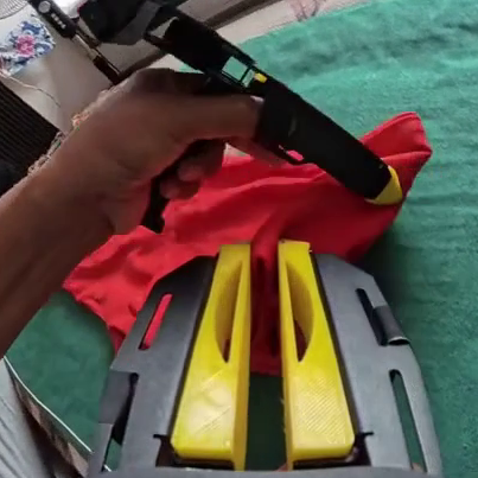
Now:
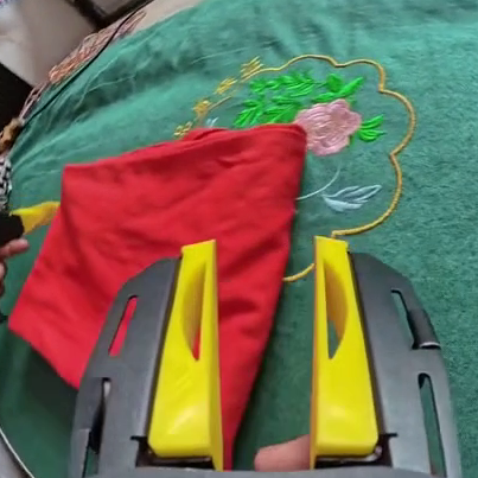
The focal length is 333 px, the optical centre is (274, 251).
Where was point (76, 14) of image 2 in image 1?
[95, 71]
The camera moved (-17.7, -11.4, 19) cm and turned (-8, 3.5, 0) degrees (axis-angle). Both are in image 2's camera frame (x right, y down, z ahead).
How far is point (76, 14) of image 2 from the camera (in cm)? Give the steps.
Match in image 1: (95, 71)
Lens distortion: too large to triangulate
Depth ≈ 138.4 cm
